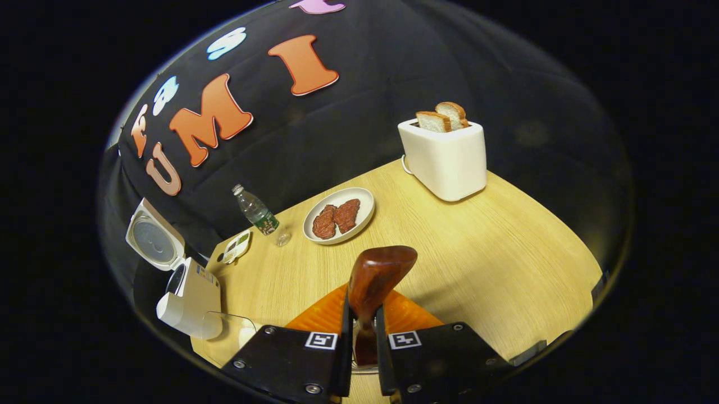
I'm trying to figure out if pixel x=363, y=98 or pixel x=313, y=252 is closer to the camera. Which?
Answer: The closer one is pixel x=313, y=252.
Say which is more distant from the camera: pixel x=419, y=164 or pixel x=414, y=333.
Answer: pixel x=419, y=164
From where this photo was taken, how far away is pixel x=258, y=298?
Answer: About 31.7 cm.
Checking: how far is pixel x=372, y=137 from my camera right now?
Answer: Close to 54.7 cm.
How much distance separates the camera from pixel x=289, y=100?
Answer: Approximately 42.6 cm.
